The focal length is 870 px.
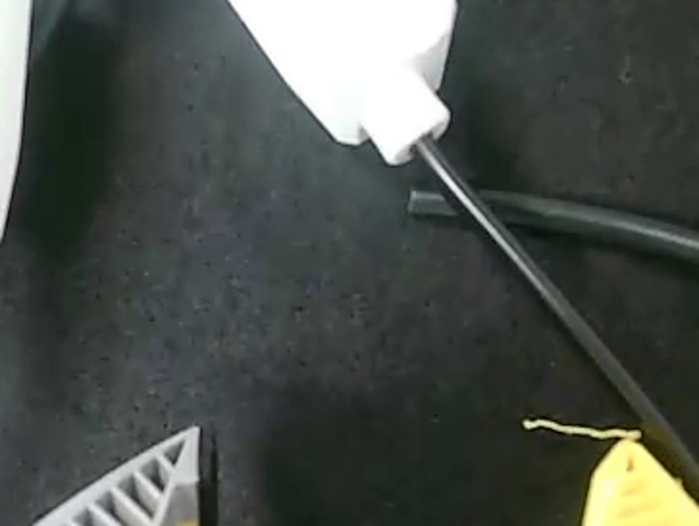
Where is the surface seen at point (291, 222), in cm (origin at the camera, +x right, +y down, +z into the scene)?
(-0.9, -0.6, 13.4)

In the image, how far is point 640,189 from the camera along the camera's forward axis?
130 mm

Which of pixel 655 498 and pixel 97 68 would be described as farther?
pixel 97 68

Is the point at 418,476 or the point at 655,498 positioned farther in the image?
the point at 418,476

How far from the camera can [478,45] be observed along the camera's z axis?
13.4cm

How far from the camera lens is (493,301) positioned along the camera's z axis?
0.426ft

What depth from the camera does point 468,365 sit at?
0.425 feet

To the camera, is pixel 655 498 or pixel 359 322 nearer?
pixel 655 498

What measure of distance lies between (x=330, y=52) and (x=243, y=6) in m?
0.015

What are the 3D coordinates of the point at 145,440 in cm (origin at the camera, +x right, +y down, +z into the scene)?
(-3.2, 2.8, 13.3)

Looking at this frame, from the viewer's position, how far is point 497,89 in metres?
0.133

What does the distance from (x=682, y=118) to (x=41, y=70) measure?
9.8cm

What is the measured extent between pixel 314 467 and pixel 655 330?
0.170 feet

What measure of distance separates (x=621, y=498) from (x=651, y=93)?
58 mm

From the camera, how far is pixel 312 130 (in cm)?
13.5

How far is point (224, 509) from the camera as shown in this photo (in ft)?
0.428

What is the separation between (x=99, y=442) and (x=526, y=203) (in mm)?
74

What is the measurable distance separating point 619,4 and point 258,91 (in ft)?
0.174

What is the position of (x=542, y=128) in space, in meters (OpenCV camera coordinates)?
(0.027, -0.019, 0.132)

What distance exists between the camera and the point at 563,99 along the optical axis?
0.132m

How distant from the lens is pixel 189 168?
5.38 inches
